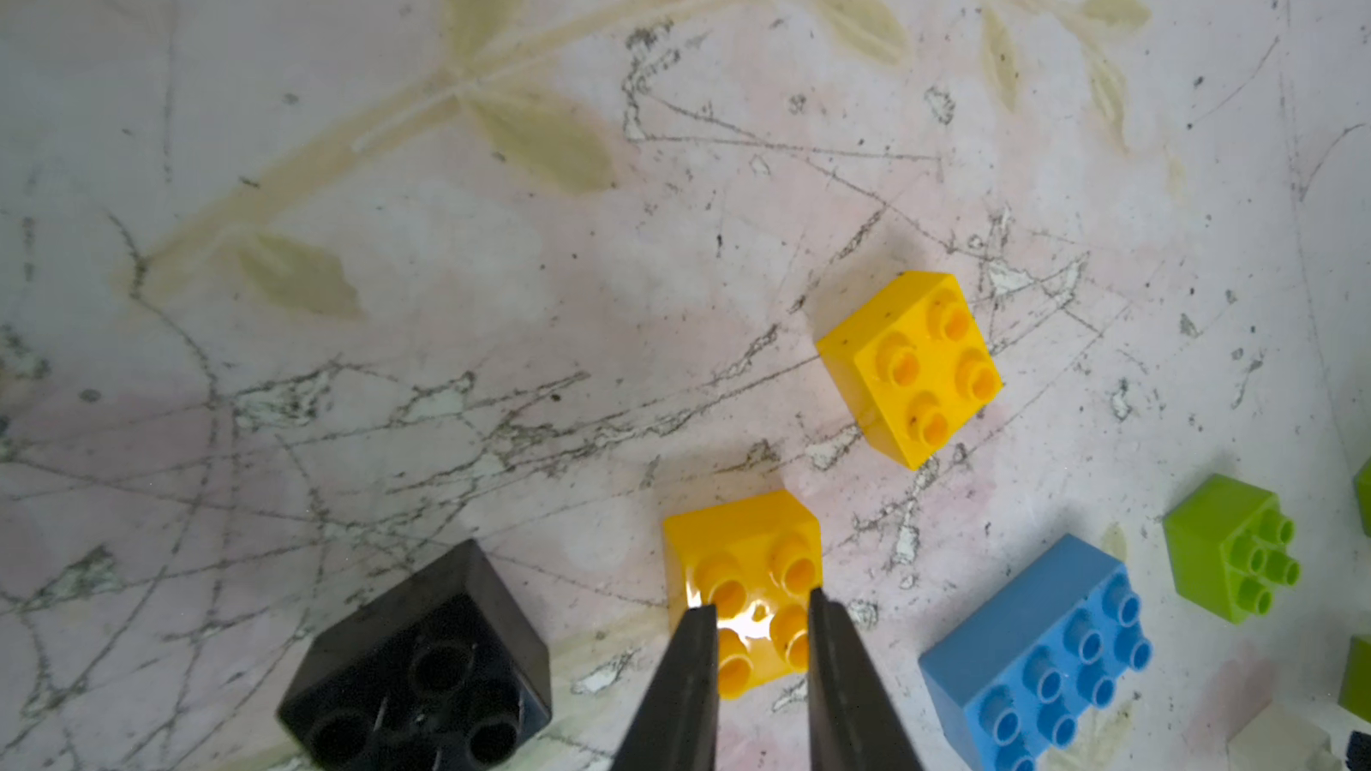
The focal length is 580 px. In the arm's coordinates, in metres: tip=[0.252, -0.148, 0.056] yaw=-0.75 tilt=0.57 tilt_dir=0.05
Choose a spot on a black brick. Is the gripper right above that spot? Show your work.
Black brick: pixel (418, 678)
Going straight down, the gripper lands at: (721, 577)
Gap right in the picture ~ -0.053 m
Gap up in the picture ~ -0.005 m
Picture right, in the arm's axes = (cos(yaw), sin(yaw)) = (cos(-0.75), sin(-0.75)) = (0.732, -0.682)
Picture up, in the arm's axes = (-sin(yaw), cos(yaw)) = (0.682, 0.732)
Move = gap right * picture right + gap up * picture up = -0.053 * (0.732, -0.682) + (-0.005) * (0.682, 0.732) = (-0.042, 0.032) m
Target = tip + move = (0.252, -0.148) + (-0.042, 0.032) = (0.210, -0.116) m
Distance to move = sqrt((-0.042)**2 + 0.032**2) = 0.053 m
Lined up (within 0.02 m)? 0.053 >= 0.02, so no
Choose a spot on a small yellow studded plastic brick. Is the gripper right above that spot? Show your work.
Small yellow studded plastic brick: pixel (744, 533)
Going straight down, the gripper lands at: (721, 577)
Gap right in the picture ~ 0.007 m
Gap up in the picture ~ 0.005 m
Picture right, in the arm's axes = (cos(yaw), sin(yaw)) = (cos(-0.75), sin(-0.75)) = (0.732, -0.682)
Picture up, in the arm's axes = (-sin(yaw), cos(yaw)) = (0.682, 0.732)
Move = gap right * picture right + gap up * picture up = 0.007 * (0.732, -0.682) + 0.005 * (0.682, 0.732) = (0.009, -0.001) m
Target = tip + move = (0.252, -0.148) + (0.009, -0.001) = (0.261, -0.149) m
Distance to move = sqrt(0.009**2 + (-0.001)**2) = 0.009 m
Lined up (within 0.02 m)? 0.009 < 0.02, so yes
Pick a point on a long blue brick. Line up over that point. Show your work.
Long blue brick: pixel (1034, 660)
Going straight down, the gripper lands at: (721, 577)
Gap right in the picture ~ 0.090 m
Gap up in the picture ~ -0.042 m
Picture right, in the arm's axes = (cos(yaw), sin(yaw)) = (cos(-0.75), sin(-0.75)) = (0.732, -0.682)
Picture up, in the arm's axes = (-sin(yaw), cos(yaw)) = (0.682, 0.732)
Move = gap right * picture right + gap up * picture up = 0.090 * (0.732, -0.682) + (-0.042) * (0.682, 0.732) = (0.037, -0.092) m
Target = tip + move = (0.252, -0.148) + (0.037, -0.092) = (0.289, -0.240) m
Distance to move = sqrt(0.037**2 + (-0.092)**2) = 0.099 m
Lined up already (within 0.02 m)? 0.099 >= 0.02, so no
